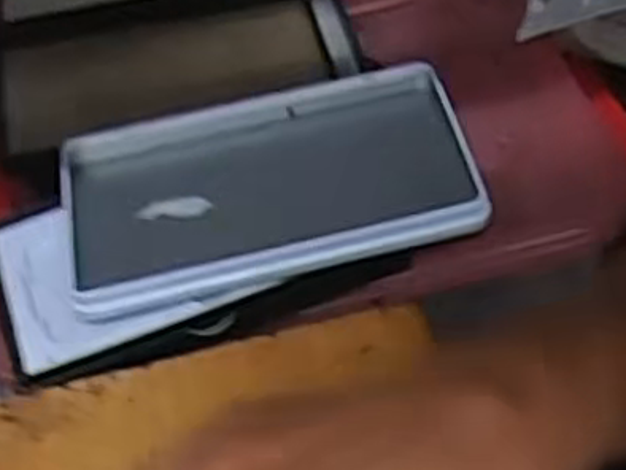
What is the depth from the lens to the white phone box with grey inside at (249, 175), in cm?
47.0
